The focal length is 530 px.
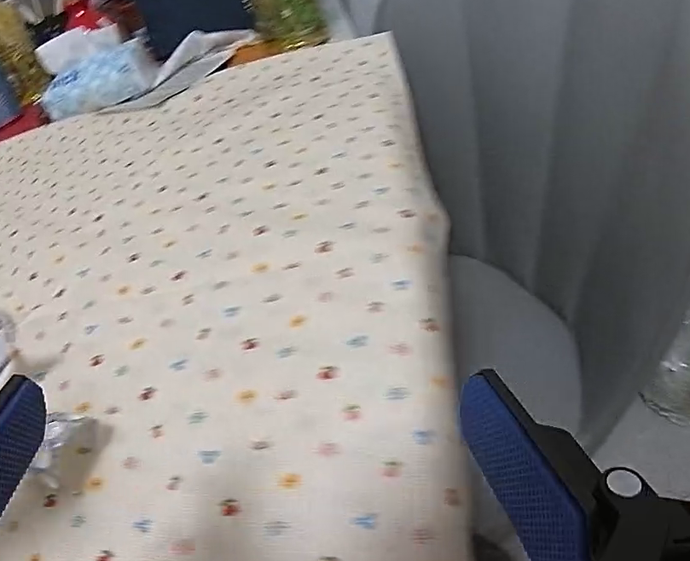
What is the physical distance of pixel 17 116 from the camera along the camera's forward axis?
0.694 m

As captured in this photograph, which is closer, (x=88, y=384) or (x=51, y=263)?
(x=88, y=384)

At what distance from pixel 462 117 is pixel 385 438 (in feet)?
1.599

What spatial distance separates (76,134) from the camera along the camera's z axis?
0.533m

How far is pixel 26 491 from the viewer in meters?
0.202

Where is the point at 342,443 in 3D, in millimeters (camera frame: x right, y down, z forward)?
(1, 65, 204)

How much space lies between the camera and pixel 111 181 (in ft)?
1.391

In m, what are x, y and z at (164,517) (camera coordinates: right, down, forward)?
(-0.069, 0.098, 0.189)

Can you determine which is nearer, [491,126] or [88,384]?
[88,384]

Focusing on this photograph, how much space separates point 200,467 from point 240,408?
0.033 meters

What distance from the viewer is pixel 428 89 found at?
59.8 centimetres

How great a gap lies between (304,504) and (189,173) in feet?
0.964

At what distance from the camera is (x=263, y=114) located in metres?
0.451

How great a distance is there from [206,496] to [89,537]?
0.056m

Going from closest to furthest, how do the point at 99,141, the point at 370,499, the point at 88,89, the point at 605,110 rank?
1. the point at 370,499
2. the point at 605,110
3. the point at 99,141
4. the point at 88,89

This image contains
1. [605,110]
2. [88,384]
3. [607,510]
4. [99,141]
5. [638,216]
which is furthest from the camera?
[99,141]

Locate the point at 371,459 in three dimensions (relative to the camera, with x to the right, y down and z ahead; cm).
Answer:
(1.2, 7.0, 19.7)

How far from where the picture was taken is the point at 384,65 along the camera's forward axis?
500 mm

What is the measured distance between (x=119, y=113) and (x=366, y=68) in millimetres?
289

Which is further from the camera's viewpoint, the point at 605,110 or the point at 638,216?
the point at 605,110

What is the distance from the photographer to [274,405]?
0.224 metres

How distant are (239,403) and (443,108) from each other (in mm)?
485

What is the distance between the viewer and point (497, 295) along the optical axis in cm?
63.6
